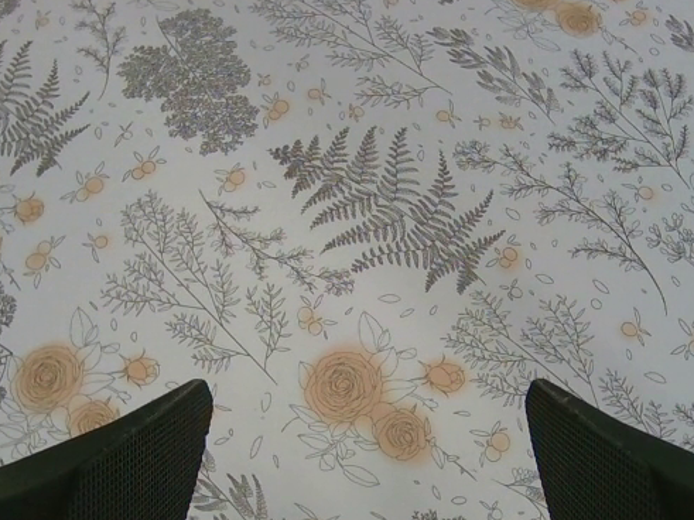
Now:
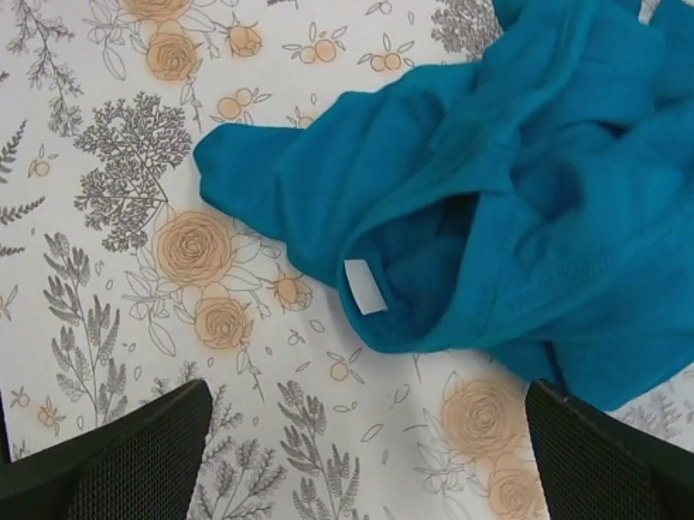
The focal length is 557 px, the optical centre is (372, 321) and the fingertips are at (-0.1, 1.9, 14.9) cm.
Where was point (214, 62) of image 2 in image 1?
[11, 235]
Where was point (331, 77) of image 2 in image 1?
[108, 200]
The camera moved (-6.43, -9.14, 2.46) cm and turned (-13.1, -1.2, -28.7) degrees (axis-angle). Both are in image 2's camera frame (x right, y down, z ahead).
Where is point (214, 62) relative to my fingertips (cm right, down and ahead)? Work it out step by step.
In image 1: (11, 235)
Lens distortion: small
With the camera's turn undone = (11, 235) rotated by (13.1, 1.2, 28.7) degrees = (117, -76)
Disparity in y = -76 - 62 = -138 px
Pixels from centre = -76 - 321 = -397 px
Depth = (focal length × move down - pixels from centre × move ahead) / disparity = (557 × (-9.14) - (-397) × 2.46) / (-138) = (-5090.98 - (-976.62)) / (-138) = -4114.36 / (-138) = 29.8 cm
Right of the camera ≈ -8.5 cm
Down from the camera ≈ -14.0 cm
From the fingertips = (right, down, depth) - fingertips = (-8.5, -14.0, 29.8) - (-0.1, 1.9, 14.9) = (-8.4, -15.9, 14.9) cm
Between the fingers? no
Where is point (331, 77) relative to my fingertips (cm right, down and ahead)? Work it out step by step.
In image 1: (108, 200)
Lens distortion: small
With the camera's turn undone = (108, 200) rotated by (13.1, 1.2, 28.7) degrees = (227, -61)
Disparity in y = -61 - 77 = -138 px
Pixels from centre = -61 - 321 = -382 px
Depth = (focal length × move down - pixels from centre × move ahead) / disparity = (557 × (-9.14) - (-382) × 2.46) / (-138) = (-5090.98 - (-939.72)) / (-138) = -4151.26 / (-138) = 30.1 cm
Right of the camera = (x - centre x) × depth / focal length = (331 - 372) × 30.1 / 557 = -2.2 cm
Down from the camera = (y - centre y) × depth / focal length = (77 - 321) × 30.1 / 557 = -13.2 cm
From the fingertips = (right, down, depth) - fingertips = (-2.2, -13.2, 30.1) - (-0.1, 1.9, 14.9) = (-2.1, -15.1, 15.2) cm
Between the fingers? no
